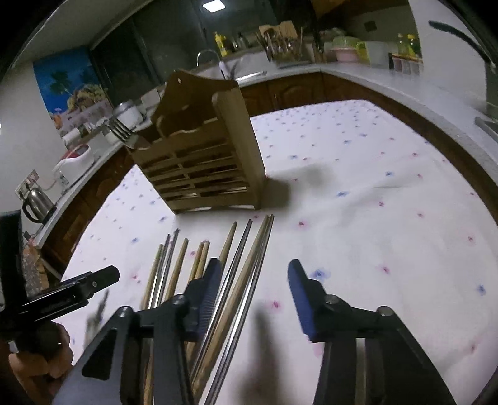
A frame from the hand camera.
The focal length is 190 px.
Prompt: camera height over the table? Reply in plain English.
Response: The camera is at 15.3 cm.

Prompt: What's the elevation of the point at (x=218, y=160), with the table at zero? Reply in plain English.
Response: Its height is 7.1 cm.

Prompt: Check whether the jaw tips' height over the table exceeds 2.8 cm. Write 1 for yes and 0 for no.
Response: 1

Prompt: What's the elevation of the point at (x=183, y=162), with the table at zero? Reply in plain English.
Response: Its height is 7.8 cm.

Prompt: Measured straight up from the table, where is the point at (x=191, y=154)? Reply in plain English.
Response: It's 8.6 cm up.

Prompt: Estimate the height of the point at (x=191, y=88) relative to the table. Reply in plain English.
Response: Its height is 15.0 cm.

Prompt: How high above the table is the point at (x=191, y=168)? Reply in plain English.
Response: Its height is 6.9 cm.

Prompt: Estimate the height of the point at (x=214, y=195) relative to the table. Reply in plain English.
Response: Its height is 2.4 cm.

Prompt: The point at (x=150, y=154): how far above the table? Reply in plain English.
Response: Its height is 10.2 cm.

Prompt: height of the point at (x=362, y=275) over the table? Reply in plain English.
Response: Its height is 0.0 cm.

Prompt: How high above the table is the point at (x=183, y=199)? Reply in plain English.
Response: Its height is 2.4 cm.

